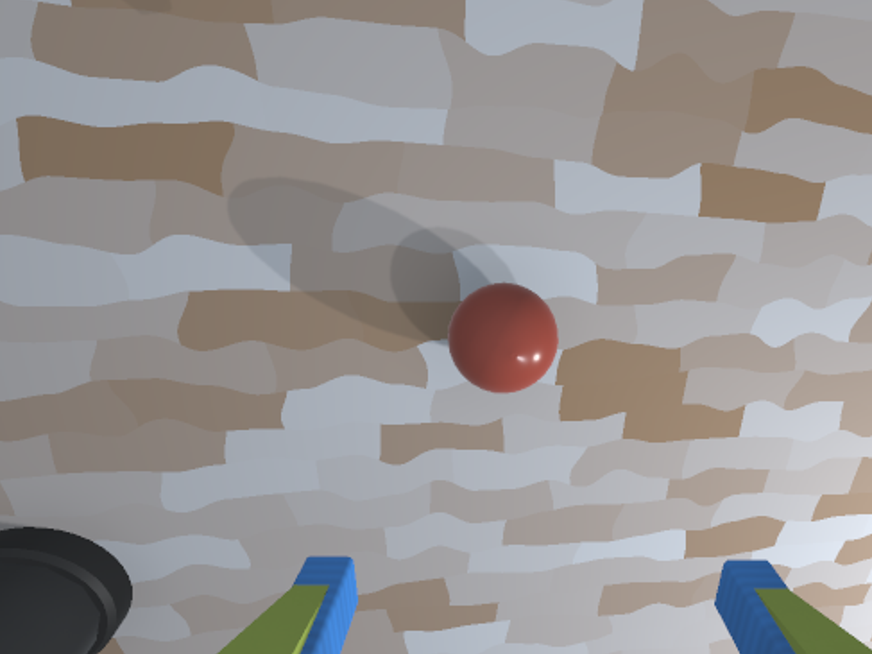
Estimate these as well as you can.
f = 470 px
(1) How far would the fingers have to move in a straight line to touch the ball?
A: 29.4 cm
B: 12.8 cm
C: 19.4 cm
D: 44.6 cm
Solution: B
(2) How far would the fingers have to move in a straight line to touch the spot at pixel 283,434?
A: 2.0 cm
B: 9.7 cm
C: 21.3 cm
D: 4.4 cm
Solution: C
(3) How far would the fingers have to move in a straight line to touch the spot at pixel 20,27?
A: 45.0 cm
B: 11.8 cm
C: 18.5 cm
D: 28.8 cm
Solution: D
